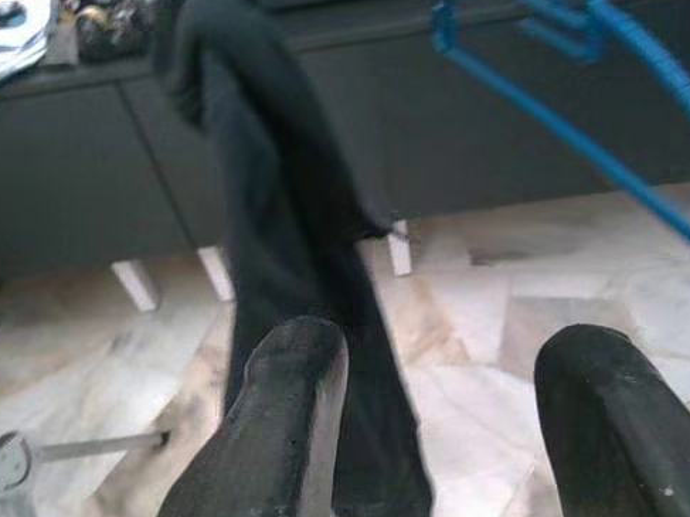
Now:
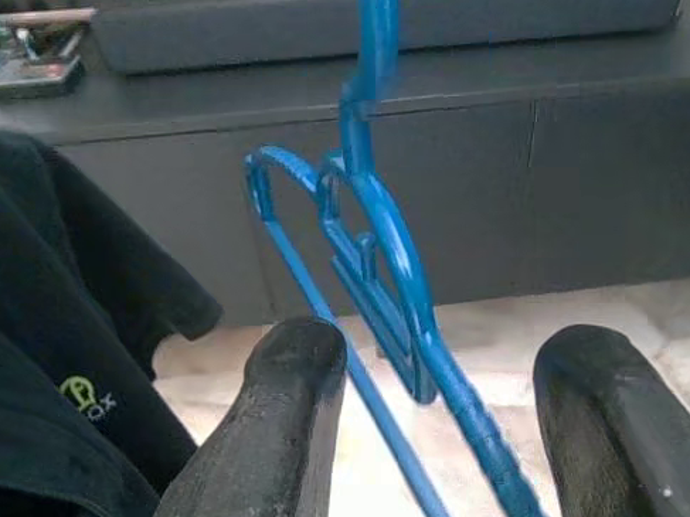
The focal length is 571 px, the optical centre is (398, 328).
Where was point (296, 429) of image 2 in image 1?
on the gripper
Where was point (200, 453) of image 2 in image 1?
on the gripper
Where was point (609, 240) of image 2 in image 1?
[686, 134]
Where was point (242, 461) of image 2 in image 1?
on the gripper
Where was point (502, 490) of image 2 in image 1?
moved
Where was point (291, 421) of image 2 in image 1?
on the gripper
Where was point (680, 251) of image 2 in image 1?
out of view
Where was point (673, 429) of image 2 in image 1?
on the gripper
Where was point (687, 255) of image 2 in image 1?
out of view
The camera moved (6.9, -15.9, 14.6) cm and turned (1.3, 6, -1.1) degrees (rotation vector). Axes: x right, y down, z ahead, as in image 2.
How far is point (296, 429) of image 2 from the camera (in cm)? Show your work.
Same point in image 1: it moves with the camera, so can't triangulate
Depth by eye ≈ 6.7 cm
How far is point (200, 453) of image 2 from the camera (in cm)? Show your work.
Same point in image 1: it moves with the camera, so can't triangulate
Depth by eye ≈ 6.8 cm
